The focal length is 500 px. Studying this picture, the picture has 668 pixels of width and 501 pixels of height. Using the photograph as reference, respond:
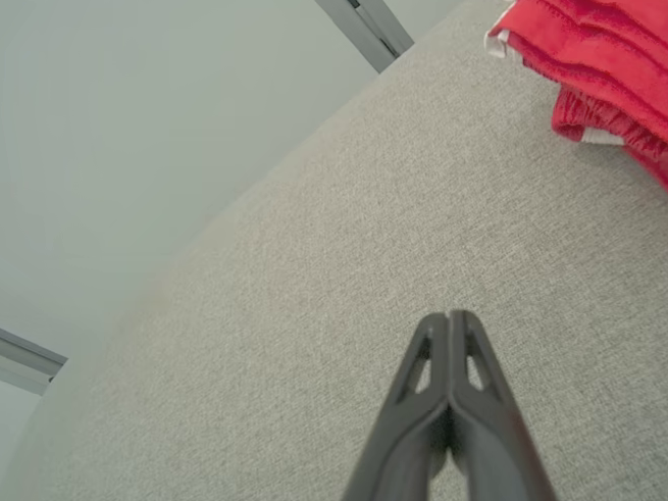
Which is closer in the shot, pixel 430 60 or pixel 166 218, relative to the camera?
pixel 430 60

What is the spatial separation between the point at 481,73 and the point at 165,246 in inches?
34.06

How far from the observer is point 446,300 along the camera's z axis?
0.23m

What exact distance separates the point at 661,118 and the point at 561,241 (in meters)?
0.07

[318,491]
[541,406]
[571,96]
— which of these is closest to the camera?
[541,406]

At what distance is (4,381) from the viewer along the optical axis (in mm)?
1114

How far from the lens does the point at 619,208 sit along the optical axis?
0.19 metres

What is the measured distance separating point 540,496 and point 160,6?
2.896ft

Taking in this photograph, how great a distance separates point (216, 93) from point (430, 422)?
878 mm

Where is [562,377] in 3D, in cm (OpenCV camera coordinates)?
(8.3, 4.6, 17.2)

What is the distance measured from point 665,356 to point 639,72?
0.09 meters

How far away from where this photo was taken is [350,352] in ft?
0.84

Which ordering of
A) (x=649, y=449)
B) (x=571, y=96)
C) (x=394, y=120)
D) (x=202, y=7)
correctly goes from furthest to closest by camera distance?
(x=202, y=7), (x=394, y=120), (x=571, y=96), (x=649, y=449)

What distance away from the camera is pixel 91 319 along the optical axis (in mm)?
1199

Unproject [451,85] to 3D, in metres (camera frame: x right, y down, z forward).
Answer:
(0.079, -0.111, 0.338)

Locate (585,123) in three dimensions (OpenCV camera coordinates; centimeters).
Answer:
(9.8, -5.0, 18.7)

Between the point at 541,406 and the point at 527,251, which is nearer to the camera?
the point at 541,406

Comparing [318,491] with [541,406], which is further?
[318,491]

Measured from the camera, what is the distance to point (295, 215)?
0.40 metres

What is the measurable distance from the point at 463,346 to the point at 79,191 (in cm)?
103.1

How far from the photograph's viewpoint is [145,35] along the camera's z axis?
831 mm

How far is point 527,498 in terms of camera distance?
5.7 centimetres

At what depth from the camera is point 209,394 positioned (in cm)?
33.8
